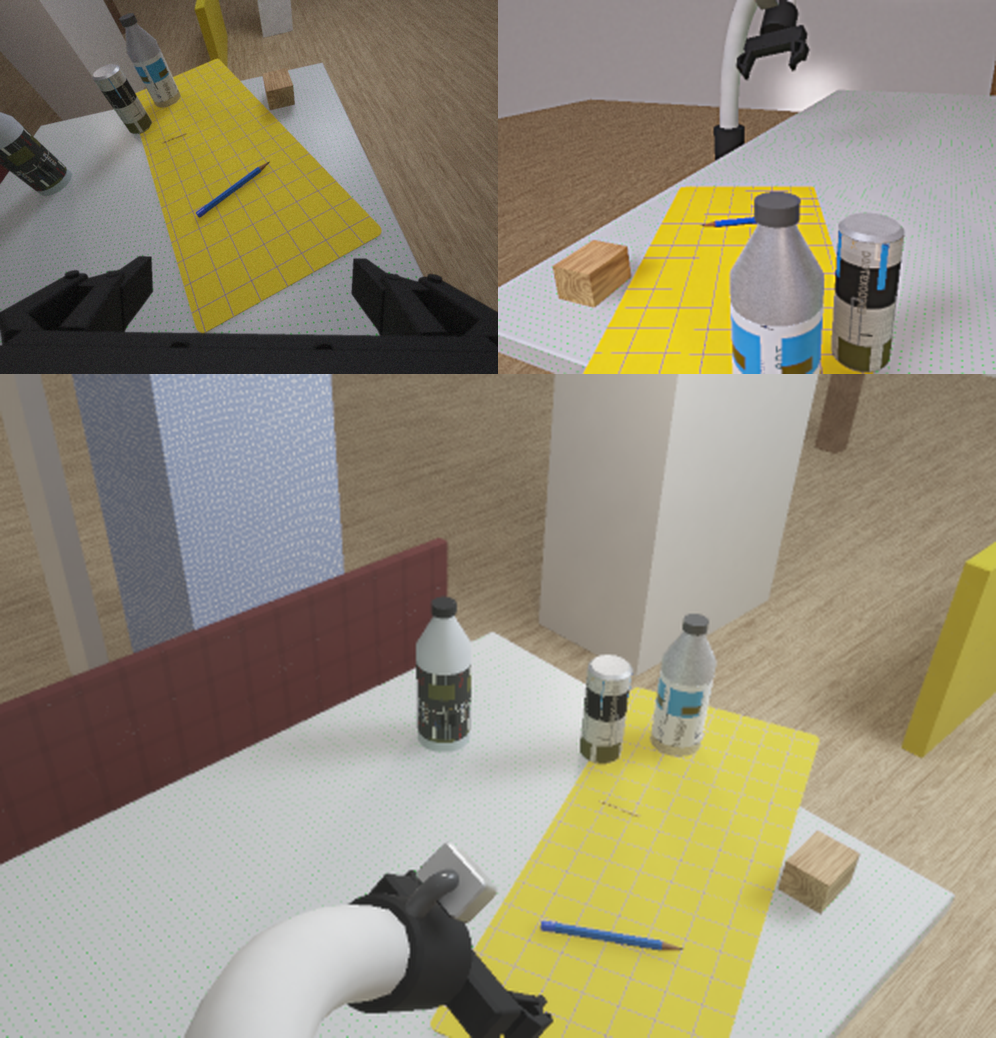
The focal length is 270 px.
**In this picture, how far from the camera is point (x=330, y=302)? No need to be exact. Write numbers in words.**
Thirty-one centimetres.

**In this picture, how far from the camera is the can located at (x=122, y=99)? No need to be exact. Write numbers in words.**
Fifty-two centimetres.

**In this picture, how far from the camera is the bottle located at (x=30, y=159)? No need to be exact. Write numbers in words.**
Forty-seven centimetres.

**In this picture, how far from the camera is the pencil located at (x=230, y=191)? No need to be exact. Write numbers in words.**
Forty-two centimetres.

**In this picture, how far from the camera is point (x=125, y=101)? No need to be exact. Write numbers in words.**
Fifty-three centimetres.

**In this picture, how far from the camera is the block located at (x=279, y=89)? No need to be exact. Write numbers in words.**
Fifty-one centimetres.

**Tell me the distance between the camera and point (x=319, y=282). No need to be exact. Write numbers in words.**
Thirty-two centimetres.

